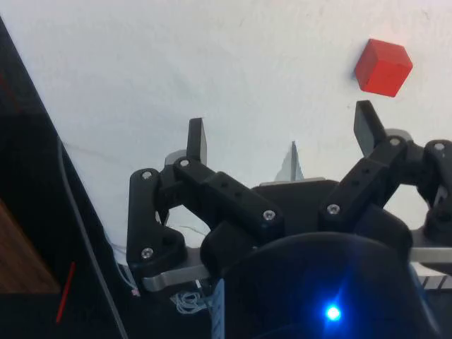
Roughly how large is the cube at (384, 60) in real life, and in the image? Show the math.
Actual size ≈ 6.8 cm
Opposite edges: (377, 93), (389, 42)
Size in the image = sqrt((389 - 377)^2 + (93 - 42)^2) = 52 px
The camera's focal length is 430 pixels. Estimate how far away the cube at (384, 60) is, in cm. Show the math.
Distance = focal length * actual size / size in the image = 430 * 6.8 / 52 = 56.2 cm
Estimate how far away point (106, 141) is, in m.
0.709
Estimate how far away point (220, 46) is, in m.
0.579
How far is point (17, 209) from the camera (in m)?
1.238
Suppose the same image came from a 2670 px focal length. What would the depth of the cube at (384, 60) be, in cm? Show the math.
Distance = focal length * actual size / size in the image = 2670 * 6.8 / 52 = 349.2 cm
